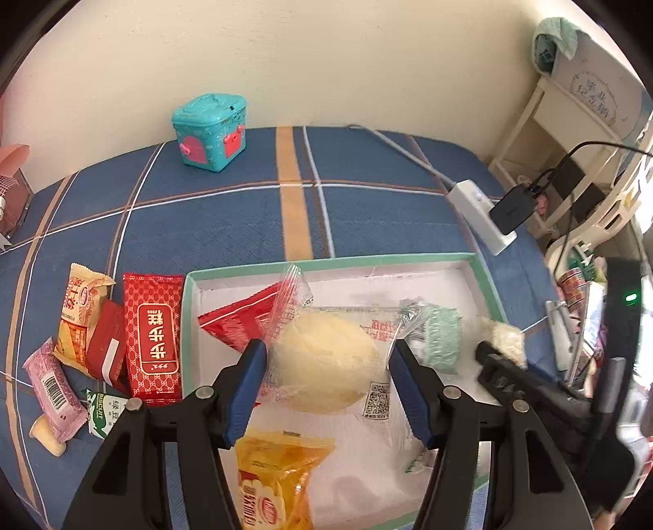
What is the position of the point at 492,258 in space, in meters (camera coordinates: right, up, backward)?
(0.232, 0.031, -0.291)

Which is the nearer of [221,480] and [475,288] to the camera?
[221,480]

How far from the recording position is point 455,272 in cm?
26.3

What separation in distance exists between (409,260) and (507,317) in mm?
162

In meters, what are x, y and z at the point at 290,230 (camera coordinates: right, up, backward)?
(-0.036, 0.051, -0.251)

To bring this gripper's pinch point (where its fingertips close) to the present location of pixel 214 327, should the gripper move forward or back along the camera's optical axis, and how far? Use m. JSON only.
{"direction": "forward", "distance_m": 0.027}

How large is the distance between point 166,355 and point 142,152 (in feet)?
1.13

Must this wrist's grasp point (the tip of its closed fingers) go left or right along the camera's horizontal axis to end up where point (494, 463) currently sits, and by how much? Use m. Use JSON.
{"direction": "right", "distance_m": 0.053}

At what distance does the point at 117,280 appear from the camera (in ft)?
0.64

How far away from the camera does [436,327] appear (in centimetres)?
19.7

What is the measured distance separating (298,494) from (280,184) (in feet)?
0.98

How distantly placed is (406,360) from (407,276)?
0.560 ft

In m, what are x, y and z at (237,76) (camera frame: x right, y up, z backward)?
(-0.127, 0.295, -0.258)

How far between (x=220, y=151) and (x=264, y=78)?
0.475 ft

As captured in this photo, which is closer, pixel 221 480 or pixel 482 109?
pixel 221 480

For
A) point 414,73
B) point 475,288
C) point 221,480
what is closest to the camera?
point 221,480

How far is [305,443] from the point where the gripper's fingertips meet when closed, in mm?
72

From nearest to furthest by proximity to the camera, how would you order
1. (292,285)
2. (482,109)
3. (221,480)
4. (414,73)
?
1. (221,480)
2. (292,285)
3. (414,73)
4. (482,109)

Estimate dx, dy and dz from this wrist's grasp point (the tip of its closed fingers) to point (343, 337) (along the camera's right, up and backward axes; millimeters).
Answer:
(9, 9, 19)

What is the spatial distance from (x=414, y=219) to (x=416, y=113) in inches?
9.97

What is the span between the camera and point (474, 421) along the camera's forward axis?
56 millimetres

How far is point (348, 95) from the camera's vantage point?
324mm

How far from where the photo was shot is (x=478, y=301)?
245 mm

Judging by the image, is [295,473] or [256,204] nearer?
[295,473]

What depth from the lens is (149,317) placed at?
0.17 metres

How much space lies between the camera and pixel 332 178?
29.6 centimetres

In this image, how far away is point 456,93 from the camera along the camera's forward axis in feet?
1.06
